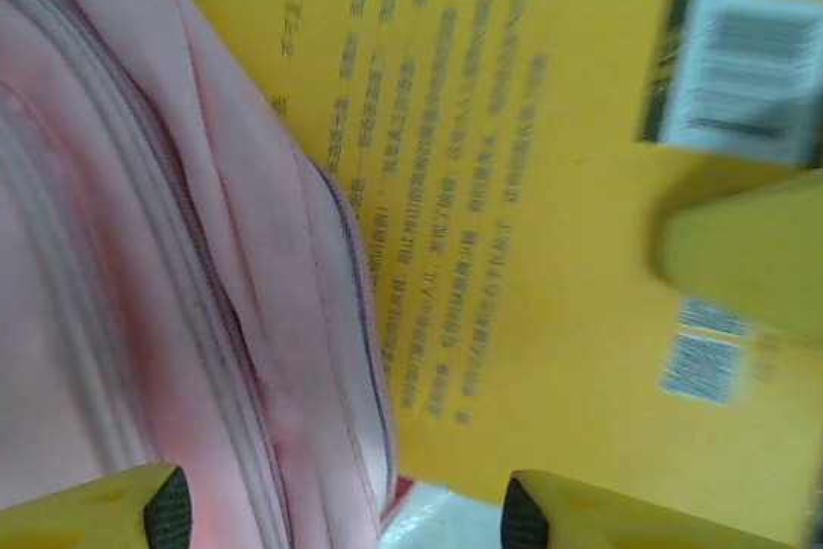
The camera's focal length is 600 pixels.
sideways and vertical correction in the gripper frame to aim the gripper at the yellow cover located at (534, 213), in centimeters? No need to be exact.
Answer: right 4, then up 3
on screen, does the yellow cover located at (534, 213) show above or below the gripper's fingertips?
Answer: above
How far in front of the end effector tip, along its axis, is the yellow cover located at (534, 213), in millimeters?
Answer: 55
